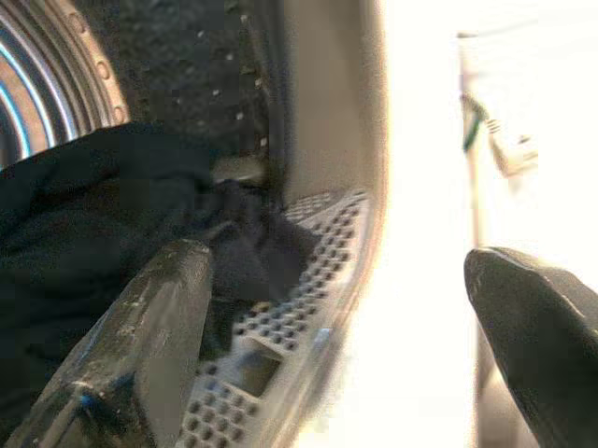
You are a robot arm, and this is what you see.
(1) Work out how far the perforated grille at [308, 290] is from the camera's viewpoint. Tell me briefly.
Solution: 8.9 in from the camera.
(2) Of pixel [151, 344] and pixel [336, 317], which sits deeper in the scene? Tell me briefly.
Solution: It's pixel [336, 317].
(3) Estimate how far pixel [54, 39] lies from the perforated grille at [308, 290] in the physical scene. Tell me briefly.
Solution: Looks like 20.7 in.
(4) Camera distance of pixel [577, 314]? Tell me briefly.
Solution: Approximately 2.5 in.
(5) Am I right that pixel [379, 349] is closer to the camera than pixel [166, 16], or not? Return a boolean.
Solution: True
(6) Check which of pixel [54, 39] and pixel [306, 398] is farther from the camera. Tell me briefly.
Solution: Pixel [54, 39] is more distant.
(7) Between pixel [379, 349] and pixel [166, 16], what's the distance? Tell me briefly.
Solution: Looks like 18.1 in.
